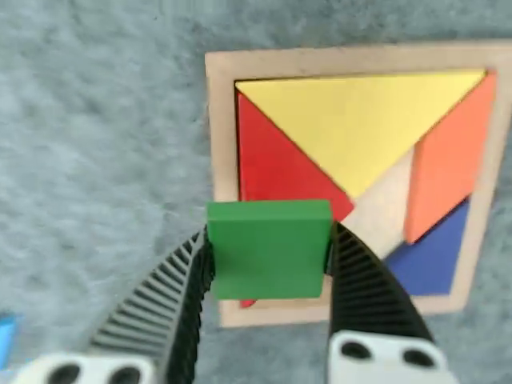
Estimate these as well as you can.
the green square width across	3.7 centimetres
depth of the green square	11.5 centimetres
